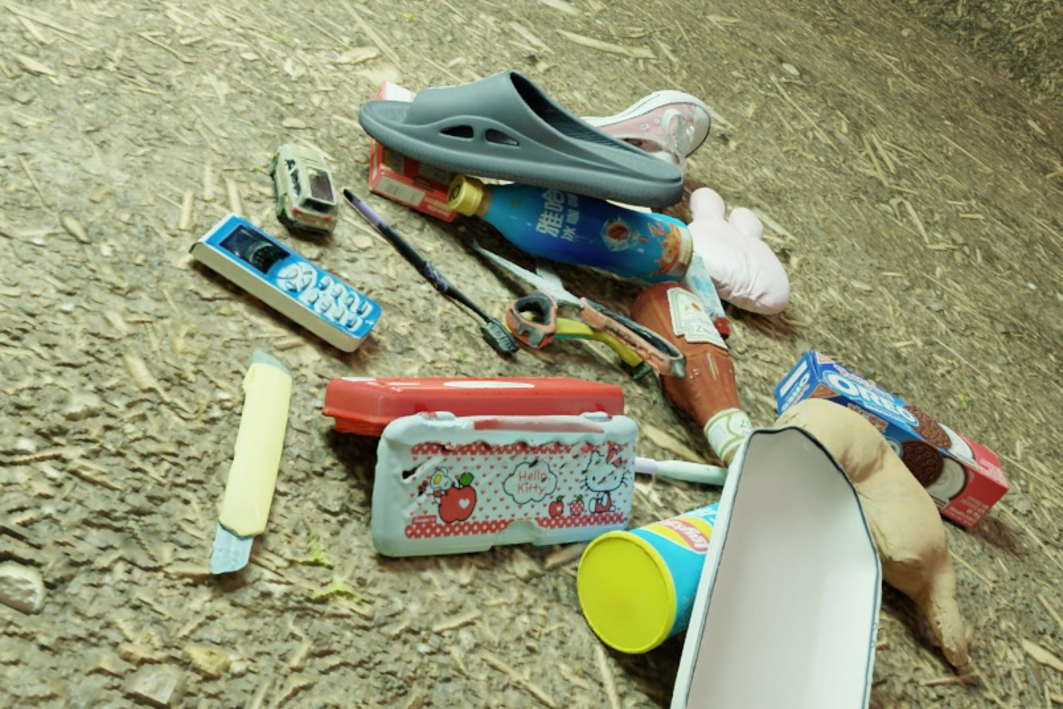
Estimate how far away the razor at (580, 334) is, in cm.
94.0
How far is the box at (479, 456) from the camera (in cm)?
76.5
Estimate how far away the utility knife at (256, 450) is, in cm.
67.7
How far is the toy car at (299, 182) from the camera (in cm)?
89.5
